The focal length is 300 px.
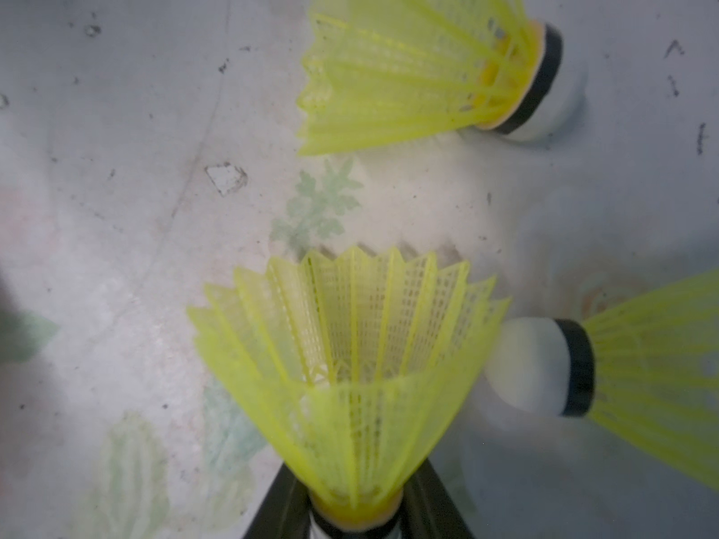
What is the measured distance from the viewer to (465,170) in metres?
0.107

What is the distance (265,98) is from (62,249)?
0.265ft

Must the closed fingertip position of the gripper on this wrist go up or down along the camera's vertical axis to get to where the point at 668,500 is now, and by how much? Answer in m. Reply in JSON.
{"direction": "down", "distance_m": 0.026}

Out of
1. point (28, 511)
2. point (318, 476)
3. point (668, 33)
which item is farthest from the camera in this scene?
point (668, 33)

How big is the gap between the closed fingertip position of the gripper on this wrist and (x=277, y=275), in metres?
0.056

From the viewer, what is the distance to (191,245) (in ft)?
0.321

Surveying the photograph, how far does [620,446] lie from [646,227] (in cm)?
7.4

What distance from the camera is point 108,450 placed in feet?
0.310

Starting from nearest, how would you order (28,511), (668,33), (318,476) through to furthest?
(318,476) < (28,511) < (668,33)

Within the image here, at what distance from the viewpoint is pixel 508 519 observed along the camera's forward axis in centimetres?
10.8

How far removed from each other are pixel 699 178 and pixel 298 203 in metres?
0.144

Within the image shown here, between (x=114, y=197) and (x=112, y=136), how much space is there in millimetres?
19

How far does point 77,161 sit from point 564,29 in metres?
0.170

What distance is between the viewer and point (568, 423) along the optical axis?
4.35 inches

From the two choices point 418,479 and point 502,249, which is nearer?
point 418,479

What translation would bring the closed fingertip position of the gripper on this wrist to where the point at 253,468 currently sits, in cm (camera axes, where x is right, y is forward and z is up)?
(-3.2, 0.5, -1.0)

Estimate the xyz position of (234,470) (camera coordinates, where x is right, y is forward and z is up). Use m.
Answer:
(-0.043, 0.099, -0.063)

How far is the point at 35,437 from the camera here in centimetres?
9.2

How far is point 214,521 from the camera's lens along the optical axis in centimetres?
9.8

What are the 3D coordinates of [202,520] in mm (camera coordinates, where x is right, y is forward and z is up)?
(-53, 97, -79)

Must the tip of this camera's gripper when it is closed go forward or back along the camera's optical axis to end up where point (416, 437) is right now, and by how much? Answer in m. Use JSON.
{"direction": "back", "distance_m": 0.027}

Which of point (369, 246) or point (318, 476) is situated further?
point (369, 246)

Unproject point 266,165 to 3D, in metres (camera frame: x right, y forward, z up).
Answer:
(-0.031, 0.101, 0.032)

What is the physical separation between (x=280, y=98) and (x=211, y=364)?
0.086 meters

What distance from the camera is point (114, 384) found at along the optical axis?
0.095 meters

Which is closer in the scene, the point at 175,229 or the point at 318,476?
the point at 318,476

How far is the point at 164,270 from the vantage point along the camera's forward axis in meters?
0.097
